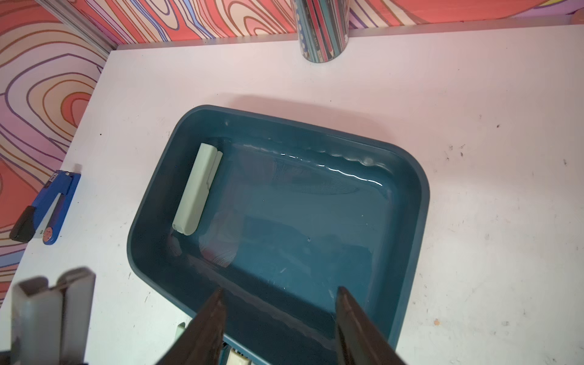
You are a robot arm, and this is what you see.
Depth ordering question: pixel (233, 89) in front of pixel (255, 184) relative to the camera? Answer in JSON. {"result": false}
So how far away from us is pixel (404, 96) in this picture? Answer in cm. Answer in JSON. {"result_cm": 30.5}
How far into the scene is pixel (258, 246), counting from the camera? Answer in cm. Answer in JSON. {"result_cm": 30.6}
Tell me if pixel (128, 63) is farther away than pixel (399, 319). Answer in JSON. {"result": true}
